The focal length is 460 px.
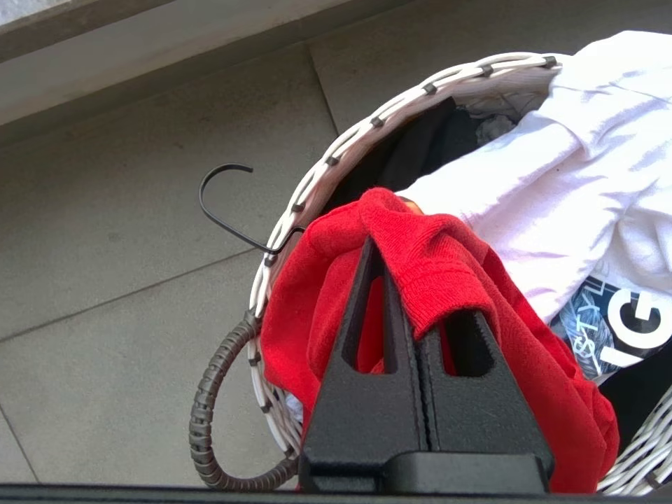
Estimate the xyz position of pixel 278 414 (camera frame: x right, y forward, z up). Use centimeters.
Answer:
(-4.3, 33.6, -12.0)

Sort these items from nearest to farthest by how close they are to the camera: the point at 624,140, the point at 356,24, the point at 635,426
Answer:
the point at 624,140, the point at 635,426, the point at 356,24

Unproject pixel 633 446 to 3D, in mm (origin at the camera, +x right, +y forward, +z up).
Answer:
(238, 346, -156)

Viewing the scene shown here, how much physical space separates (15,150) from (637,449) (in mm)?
754

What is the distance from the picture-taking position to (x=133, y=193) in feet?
2.06

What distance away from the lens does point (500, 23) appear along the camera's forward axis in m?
0.60

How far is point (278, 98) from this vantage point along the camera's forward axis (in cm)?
61.5

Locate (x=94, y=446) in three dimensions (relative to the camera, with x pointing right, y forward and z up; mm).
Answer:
(-354, 679, -287)

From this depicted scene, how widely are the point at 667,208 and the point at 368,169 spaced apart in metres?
0.21

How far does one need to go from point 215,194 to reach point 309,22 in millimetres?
252

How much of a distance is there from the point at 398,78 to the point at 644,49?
37.4 cm

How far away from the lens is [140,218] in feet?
2.08

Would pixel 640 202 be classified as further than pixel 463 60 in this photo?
No

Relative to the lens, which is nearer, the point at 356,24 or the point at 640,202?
the point at 640,202

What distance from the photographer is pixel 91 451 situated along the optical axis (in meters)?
0.68

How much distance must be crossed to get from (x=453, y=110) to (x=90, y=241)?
523mm

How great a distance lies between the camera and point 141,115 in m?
0.60

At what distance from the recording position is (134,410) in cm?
67.2

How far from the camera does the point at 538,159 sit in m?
0.28

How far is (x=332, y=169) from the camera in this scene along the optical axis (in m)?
0.31

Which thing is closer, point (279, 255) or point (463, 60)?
point (279, 255)

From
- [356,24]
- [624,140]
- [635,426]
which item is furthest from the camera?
[356,24]

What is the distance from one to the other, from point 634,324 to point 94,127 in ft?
2.09
